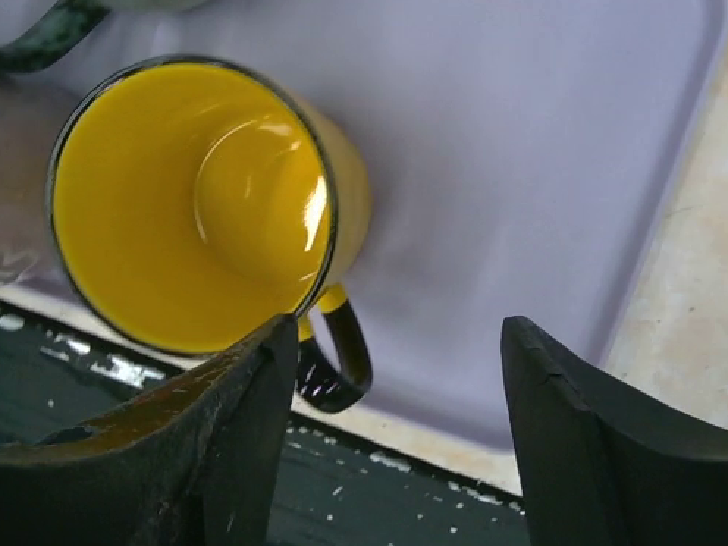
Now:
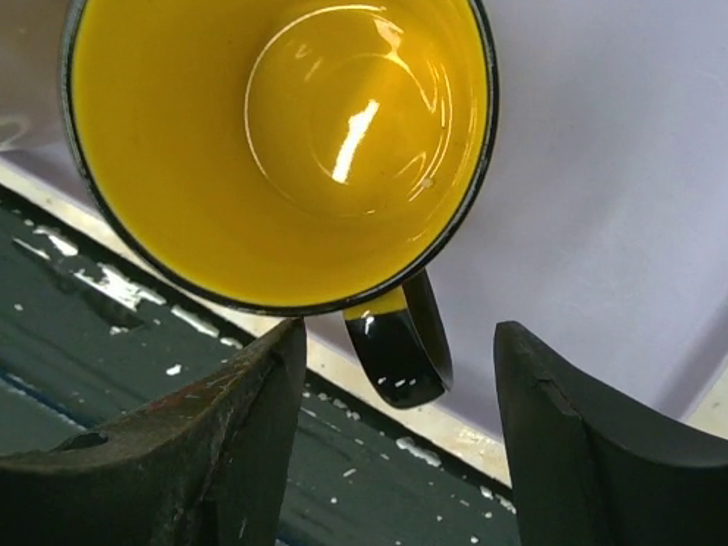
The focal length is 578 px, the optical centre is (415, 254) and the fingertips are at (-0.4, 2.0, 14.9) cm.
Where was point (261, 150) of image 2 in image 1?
[215, 241]
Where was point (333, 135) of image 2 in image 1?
[266, 220]
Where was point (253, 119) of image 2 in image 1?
[204, 221]
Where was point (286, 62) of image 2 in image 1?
[219, 174]
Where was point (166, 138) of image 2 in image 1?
[130, 248]
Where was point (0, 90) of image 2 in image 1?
[12, 236]
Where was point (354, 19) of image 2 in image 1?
[263, 134]
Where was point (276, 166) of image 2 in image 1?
[230, 251]
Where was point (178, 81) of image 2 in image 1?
[133, 206]
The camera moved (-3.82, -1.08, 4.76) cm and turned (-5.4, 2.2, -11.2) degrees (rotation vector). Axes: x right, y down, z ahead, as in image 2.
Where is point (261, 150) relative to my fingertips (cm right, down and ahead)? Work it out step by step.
Same point in image 1: (215, 241)
Lens distortion: small
Without the rotation = (215, 241) rotated by (5.4, -2.2, 11.2) degrees = (200, 144)
Parallax in x = 200 − 261 = -61 px
Pixels from centre = 200 − 415 = -215 px
Depth = (focal length × move right − pixels from centre × move ahead) / parallax = (578 × (-3.82) − (-215) × 4.76) / (-61) = (-2207.96 − (-1023.4)) / (-61) = -1184.56 / (-61) = 19.4 cm
Right of the camera = (x − centre x) × depth / focal length = (261 − 415) × 19.4 / 578 = -5.2 cm
Down from the camera = (y − centre y) × depth / focal length = (150 − 254) × 19.4 / 578 = -3.5 cm
From the fingertips = (right, down, depth) − fingertips = (-5.2, -3.5, 19.4) − (-0.4, 2.0, 14.9) = (-4.8, -5.5, 4.5) cm
Is that point where the fingertips would close? no
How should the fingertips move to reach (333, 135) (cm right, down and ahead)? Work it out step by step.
Same point in image 1: (266, 220)
Lens distortion: small
Without the rotation = (266, 220) rotated by (5.4, -2.2, 11.2) degrees = (255, 133)
Parallax in x = 255 − 333 = -78 px
Pixels from centre = 255 − 415 = -160 px
Depth = (focal length × move right − pixels from centre × move ahead) / parallax = (578 × (-3.82) − (-160) × 4.76) / (-78) = (-2207.96 − (-761.6)) / (-78) = -1446.36 / (-78) = 18.5 cm
Right of the camera = (x − centre x) × depth / focal length = (333 − 415) × 18.5 / 578 = -2.6 cm
Down from the camera = (y − centre y) × depth / focal length = (135 − 254) × 18.5 / 578 = -3.8 cm
From the fingertips = (right, down, depth) − fingertips = (-2.6, -3.8, 18.5) − (-0.4, 2.0, 14.9) = (-2.2, -5.8, 3.6) cm
Is that point where the fingertips would close? no
